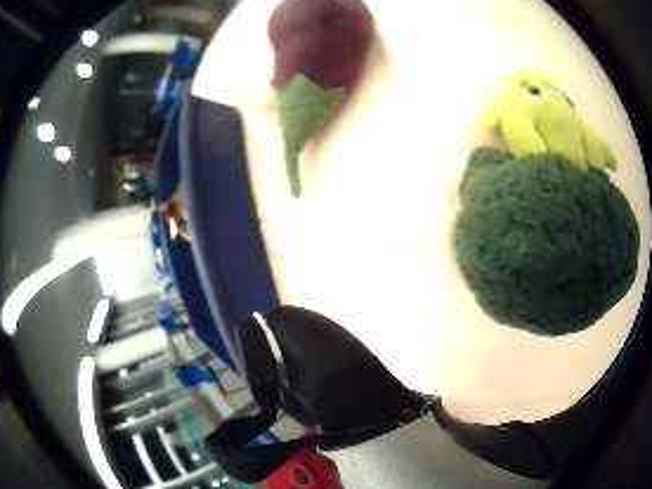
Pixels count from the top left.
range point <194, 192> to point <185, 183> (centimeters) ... 1.4
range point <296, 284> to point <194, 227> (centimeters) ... 13.1
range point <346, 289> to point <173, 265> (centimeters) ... 33.3
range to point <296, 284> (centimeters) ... 21.7
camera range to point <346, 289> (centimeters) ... 18.0
